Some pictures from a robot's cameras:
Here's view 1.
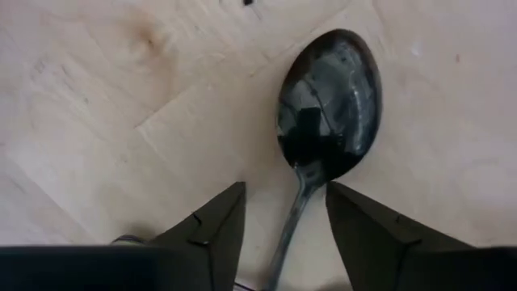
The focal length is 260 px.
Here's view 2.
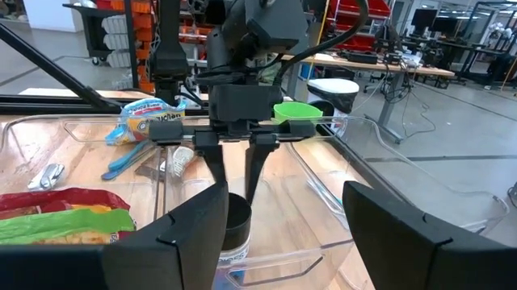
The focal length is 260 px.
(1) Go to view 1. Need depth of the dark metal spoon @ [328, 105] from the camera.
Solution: 8.9 centimetres
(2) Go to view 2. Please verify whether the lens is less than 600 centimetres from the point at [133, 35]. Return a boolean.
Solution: True
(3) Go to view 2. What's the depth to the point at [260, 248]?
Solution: 31.6 centimetres
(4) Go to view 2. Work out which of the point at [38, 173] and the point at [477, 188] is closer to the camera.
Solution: The point at [38, 173]
